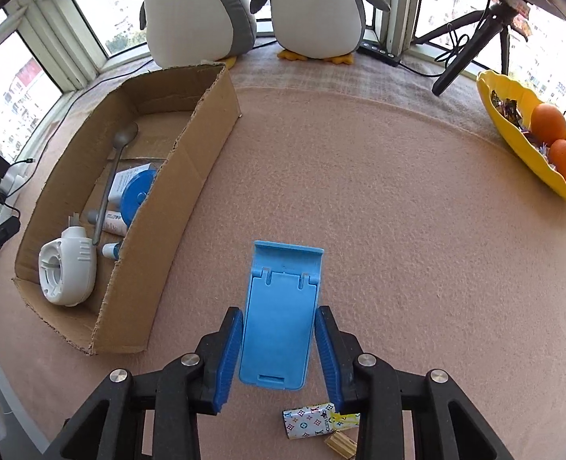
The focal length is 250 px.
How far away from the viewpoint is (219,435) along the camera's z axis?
0.413 ft

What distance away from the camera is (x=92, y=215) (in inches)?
7.41

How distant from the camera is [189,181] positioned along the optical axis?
0.18 meters

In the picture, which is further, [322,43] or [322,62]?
[322,62]

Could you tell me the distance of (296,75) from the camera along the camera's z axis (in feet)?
0.88

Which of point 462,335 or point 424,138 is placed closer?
point 462,335

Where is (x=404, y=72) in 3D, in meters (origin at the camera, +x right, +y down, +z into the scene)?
(0.170, -0.225, 0.263)

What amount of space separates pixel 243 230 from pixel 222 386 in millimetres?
131

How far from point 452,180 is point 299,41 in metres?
0.25

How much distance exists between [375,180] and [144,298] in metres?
0.20

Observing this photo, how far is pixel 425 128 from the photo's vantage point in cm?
21.5

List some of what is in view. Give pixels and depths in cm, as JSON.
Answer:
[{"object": "blue phone stand", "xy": [279, 316], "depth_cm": 11.0}, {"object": "cardboard box", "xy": [181, 196], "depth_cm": 17.1}]

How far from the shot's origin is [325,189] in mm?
194

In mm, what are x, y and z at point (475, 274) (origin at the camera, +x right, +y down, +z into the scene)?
(158, 32, 152)

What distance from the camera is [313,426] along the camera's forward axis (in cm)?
11.7

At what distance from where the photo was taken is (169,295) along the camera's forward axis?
172 mm

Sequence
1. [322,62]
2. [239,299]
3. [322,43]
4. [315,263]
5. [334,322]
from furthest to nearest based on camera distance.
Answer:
[322,62], [322,43], [239,299], [315,263], [334,322]

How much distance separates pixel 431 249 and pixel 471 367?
10.3 centimetres
